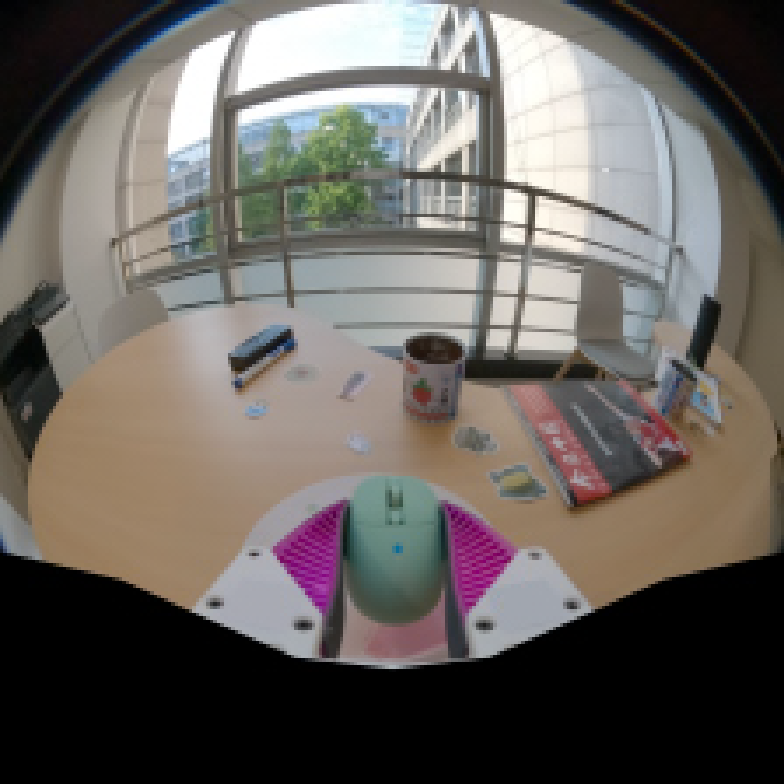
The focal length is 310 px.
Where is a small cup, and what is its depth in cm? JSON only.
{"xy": [428, 393], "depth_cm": 34.0}
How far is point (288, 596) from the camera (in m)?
0.07
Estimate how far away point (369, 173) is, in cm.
123.7
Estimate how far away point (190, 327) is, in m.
0.64
